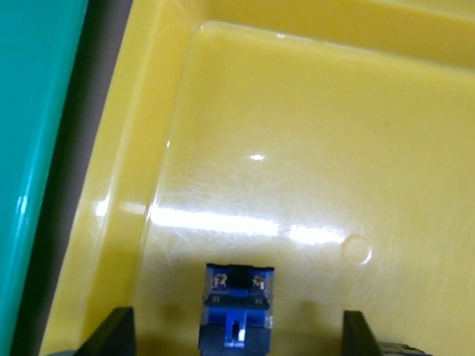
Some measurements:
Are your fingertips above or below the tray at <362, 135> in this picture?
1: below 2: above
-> 1
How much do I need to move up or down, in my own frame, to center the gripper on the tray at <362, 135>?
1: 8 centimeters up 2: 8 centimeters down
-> 1
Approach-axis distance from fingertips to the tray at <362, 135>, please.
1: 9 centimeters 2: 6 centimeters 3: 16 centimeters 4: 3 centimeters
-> 2
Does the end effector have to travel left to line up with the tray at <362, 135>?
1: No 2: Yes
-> 1
